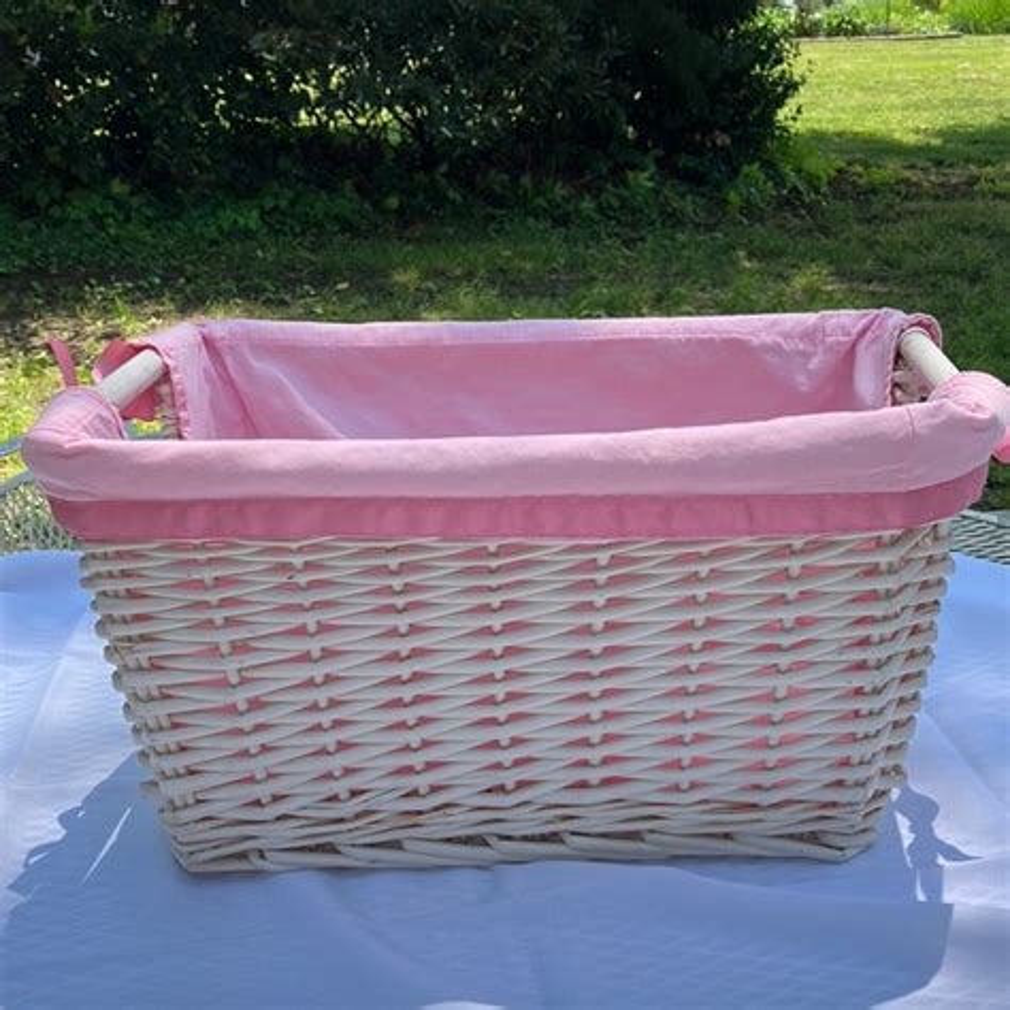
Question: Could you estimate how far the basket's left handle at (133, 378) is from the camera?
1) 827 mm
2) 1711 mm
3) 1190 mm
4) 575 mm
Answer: 3)

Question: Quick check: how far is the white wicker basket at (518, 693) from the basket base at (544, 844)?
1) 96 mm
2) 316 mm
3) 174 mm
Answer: 1)

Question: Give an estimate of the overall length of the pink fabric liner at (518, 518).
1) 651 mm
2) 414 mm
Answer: 2)

